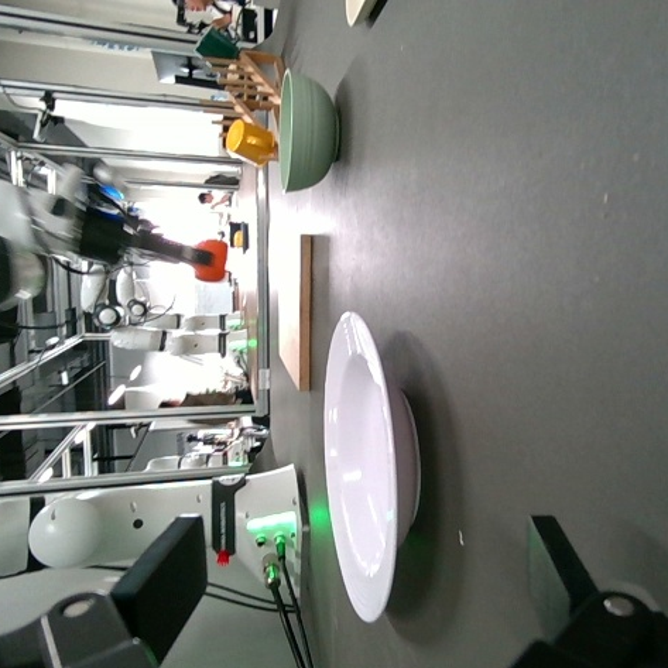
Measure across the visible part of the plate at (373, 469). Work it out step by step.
True size ≈ 18.4 cm
Edges: (361, 318), (383, 610)
Size in the image = √((383 − 361)² + (610 − 318)²) = 293 px
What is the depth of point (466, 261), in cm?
29.4
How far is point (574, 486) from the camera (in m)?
0.205
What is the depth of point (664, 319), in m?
0.162
